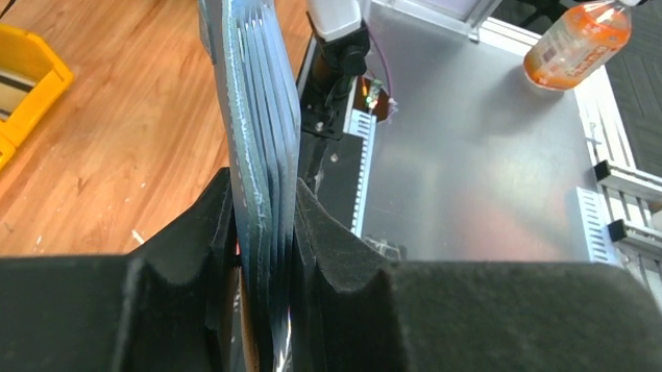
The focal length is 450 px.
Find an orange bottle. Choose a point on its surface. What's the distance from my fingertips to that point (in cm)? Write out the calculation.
Where the fingertips would meet: pixel (266, 182), depth ≈ 14.9 cm
Orange bottle: pixel (587, 35), depth ≈ 71.9 cm
Forward = object depth - fingertip depth = 71.9 - 14.9 = 57.0 cm
Right of the fingertips ≈ 51.6 cm
Down from the fingertips ≈ -16.5 cm
Straight-line distance = sqrt(forward^2 + right^2 + down^2) = sqrt(57.0^2 + 51.6^2 + (-16.5)^2) = 78.6 cm
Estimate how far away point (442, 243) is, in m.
0.59
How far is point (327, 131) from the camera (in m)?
0.64
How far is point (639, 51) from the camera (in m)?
2.60
